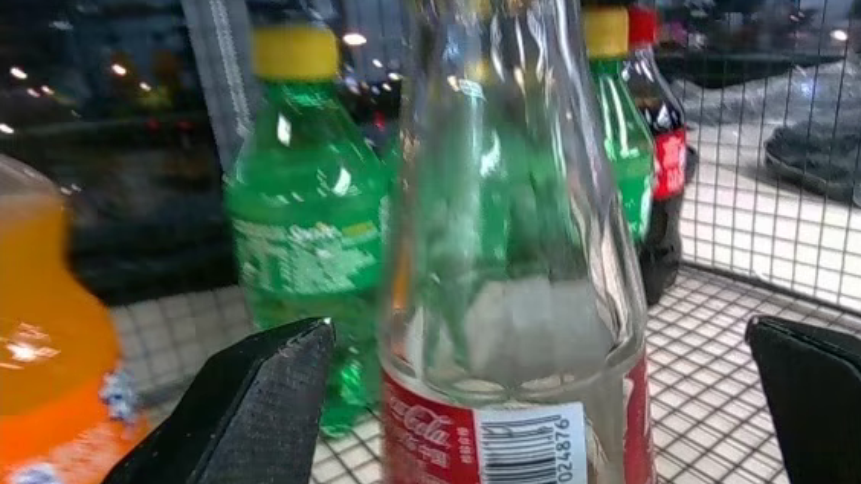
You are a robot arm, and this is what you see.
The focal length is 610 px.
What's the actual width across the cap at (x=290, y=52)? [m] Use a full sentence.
Side to side, the width of the cap at (x=290, y=52) is about 0.018 meters.

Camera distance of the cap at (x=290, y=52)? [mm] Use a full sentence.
From where the picture was taken, the cap at (x=290, y=52) is about 207 millimeters away.

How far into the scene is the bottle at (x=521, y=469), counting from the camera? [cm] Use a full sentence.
The depth of the bottle at (x=521, y=469) is 9.6 centimeters.

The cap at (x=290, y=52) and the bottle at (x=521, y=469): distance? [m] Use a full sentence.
The actual distance between the cap at (x=290, y=52) and the bottle at (x=521, y=469) is close to 0.173 meters.

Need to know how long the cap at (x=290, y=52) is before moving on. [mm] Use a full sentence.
The overall length of the cap at (x=290, y=52) works out to 29 millimeters.

